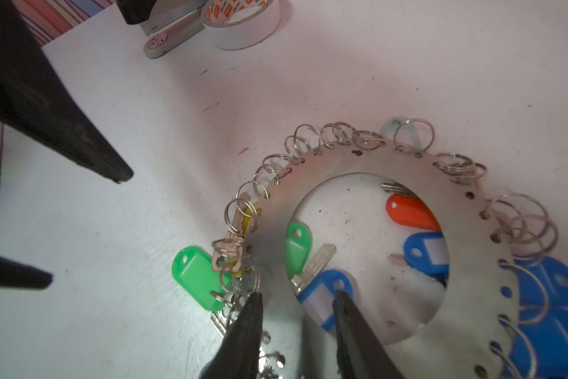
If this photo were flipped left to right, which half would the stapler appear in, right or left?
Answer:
right
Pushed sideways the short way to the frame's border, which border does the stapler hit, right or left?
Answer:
left
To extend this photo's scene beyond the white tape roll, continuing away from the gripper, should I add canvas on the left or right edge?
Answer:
left
